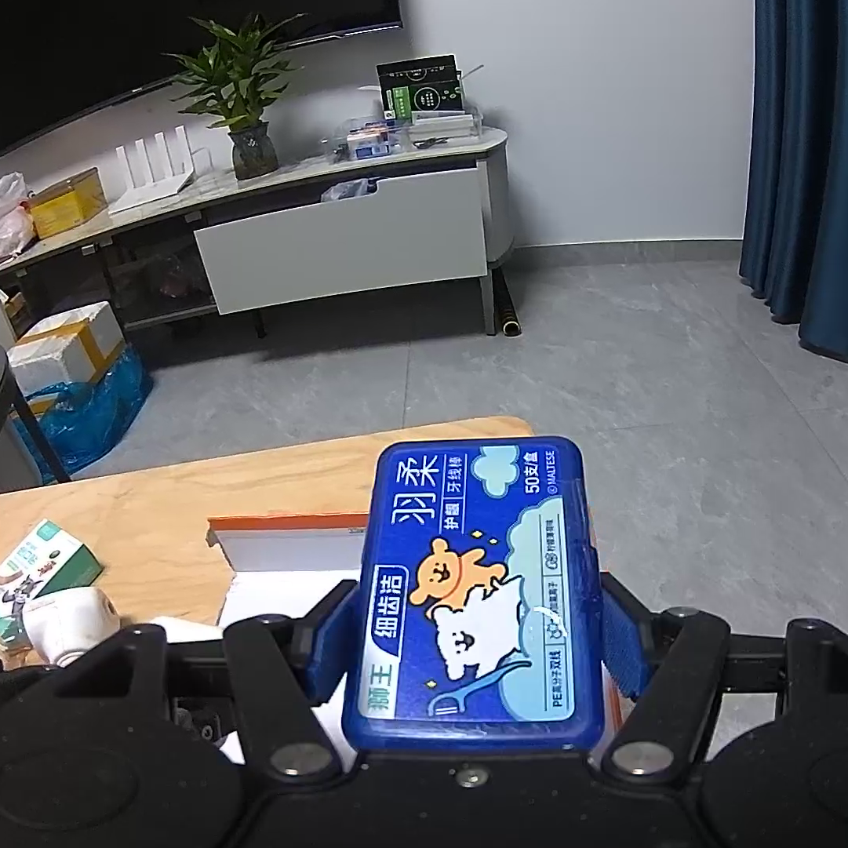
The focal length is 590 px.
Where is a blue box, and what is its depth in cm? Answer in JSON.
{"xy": [478, 576], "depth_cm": 12.5}
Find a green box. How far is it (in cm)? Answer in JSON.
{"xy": [47, 562], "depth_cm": 33.8}
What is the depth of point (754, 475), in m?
0.92
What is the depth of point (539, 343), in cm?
130.7
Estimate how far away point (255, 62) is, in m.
1.01
